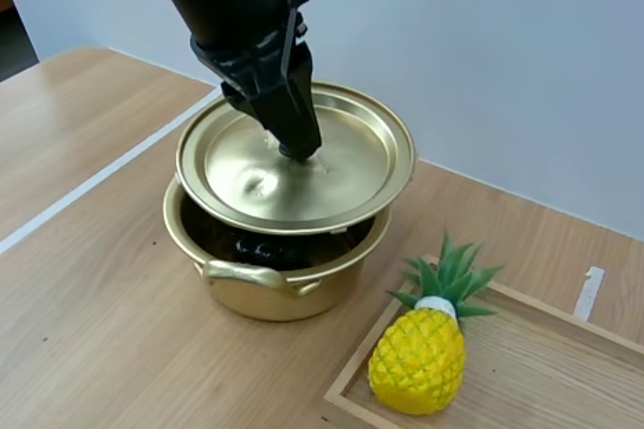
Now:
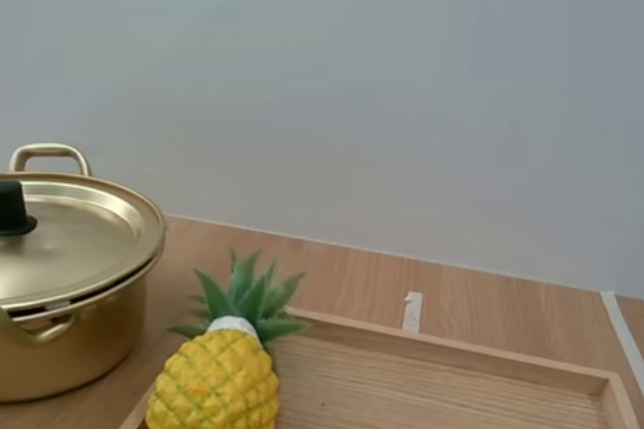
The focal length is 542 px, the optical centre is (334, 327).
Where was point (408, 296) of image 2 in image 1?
[590, 271]
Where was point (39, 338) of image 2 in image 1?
[300, 292]
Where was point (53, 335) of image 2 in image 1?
[308, 290]
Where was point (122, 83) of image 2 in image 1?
[366, 26]
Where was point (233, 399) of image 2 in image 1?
[435, 375]
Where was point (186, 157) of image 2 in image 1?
[410, 99]
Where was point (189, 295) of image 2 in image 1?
[396, 239]
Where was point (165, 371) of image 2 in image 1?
[386, 338]
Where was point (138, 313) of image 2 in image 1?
[361, 265]
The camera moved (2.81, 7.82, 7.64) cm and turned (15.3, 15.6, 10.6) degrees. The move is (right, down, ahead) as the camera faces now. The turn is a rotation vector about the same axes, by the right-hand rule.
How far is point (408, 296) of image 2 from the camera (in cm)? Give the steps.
In image 1: (590, 271)
Lens distortion: small
Corrected for the turn = (590, 271) rotated by (-15.3, -15.6, -10.6) degrees = (426, 386)
Disparity in y = 386 - 296 = 90 px
Pixels from centre = 386 - 327 = 59 px
Depth = (focal length × move down - pixels from centre × move ahead) / disparity = (542 × 7.82 - 59 × 7.64) / 90 = (4238.44 - 450.76) / 90 = 3787.68 / 90 = 42.1 cm
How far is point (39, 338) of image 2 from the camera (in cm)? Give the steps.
In image 1: (300, 292)
Lens distortion: small
Corrected for the turn = (300, 292) rotated by (-15.3, -15.6, -10.6) degrees = (151, 463)
Disparity in y = 463 - 338 = 125 px
Pixels from centre = 463 - 327 = 136 px
Depth = (focal length × move down - pixels from centre × move ahead) / disparity = (542 × 7.82 - 136 × 7.64) / 125 = (4238.44 - 1039.04) / 125 = 3199.4 / 125 = 25.6 cm
